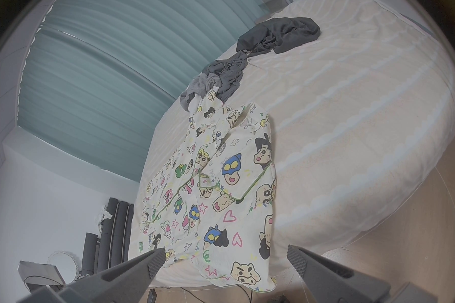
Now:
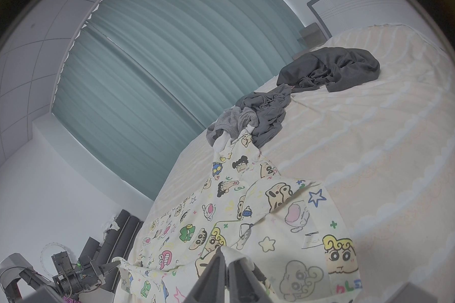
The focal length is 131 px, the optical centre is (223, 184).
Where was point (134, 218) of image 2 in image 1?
[123, 202]
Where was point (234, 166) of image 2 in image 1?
[205, 116]
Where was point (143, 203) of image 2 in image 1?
[128, 186]
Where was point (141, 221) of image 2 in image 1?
[131, 203]
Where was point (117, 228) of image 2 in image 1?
[110, 216]
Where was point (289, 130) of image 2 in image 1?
[244, 86]
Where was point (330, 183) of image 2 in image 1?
[266, 108]
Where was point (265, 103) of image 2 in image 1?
[226, 67]
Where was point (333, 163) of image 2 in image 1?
[268, 98]
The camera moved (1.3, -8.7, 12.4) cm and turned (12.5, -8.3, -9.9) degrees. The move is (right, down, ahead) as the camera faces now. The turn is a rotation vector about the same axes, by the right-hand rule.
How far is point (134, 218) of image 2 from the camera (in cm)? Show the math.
Same point in image 1: (123, 202)
Lens distortion: too large to triangulate
Depth by eye ≈ 182.6 cm
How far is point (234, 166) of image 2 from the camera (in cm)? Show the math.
Same point in image 1: (205, 116)
Lens distortion: too large to triangulate
Depth by eye ≈ 33.3 cm
